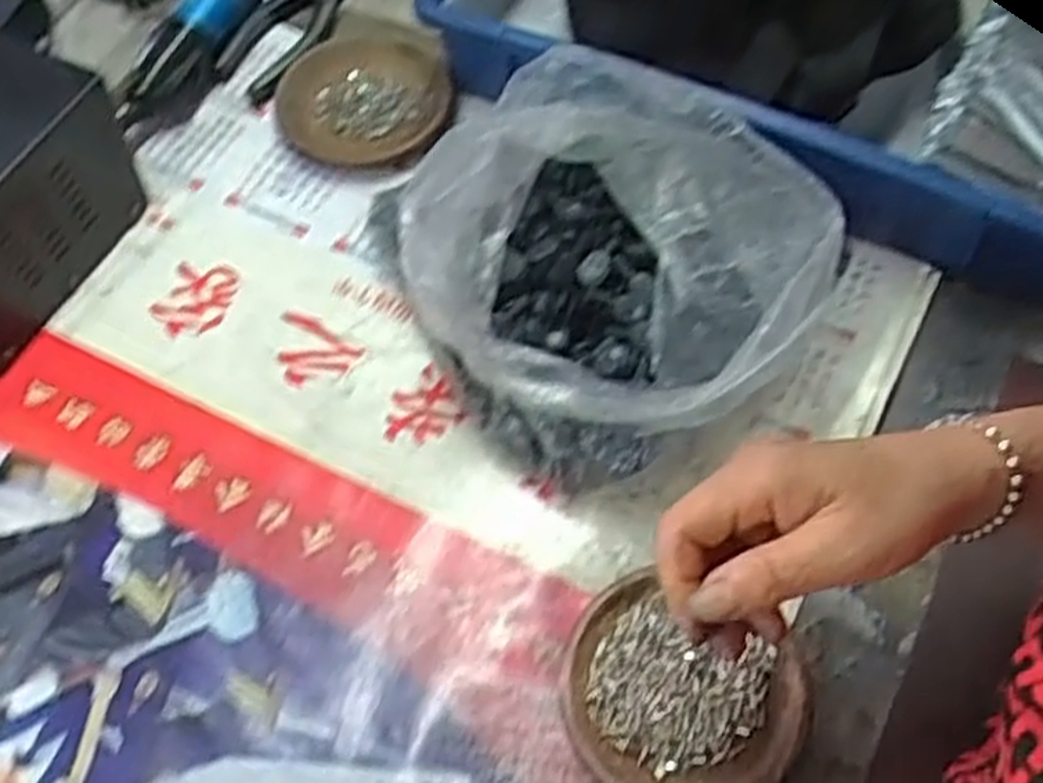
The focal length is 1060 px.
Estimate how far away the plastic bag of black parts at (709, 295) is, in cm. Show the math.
Opposite edges: (486, 437), (803, 165)
True size ≈ 22.5 cm
Apparent size = √((803 − 486)² + (437 − 165)²) = 418 px
Depth = focal length × true size / apparent size = 1060 × 22.5 / 418 = 57.1 cm
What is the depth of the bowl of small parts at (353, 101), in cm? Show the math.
Opposite edges: (274, 99), (454, 99)
True size ≈ 12.1 cm
Apparent size = 454 − 274 = 180 px
Depth = focal length × true size / apparent size = 1060 × 12.1 / 180 = 71.3 cm
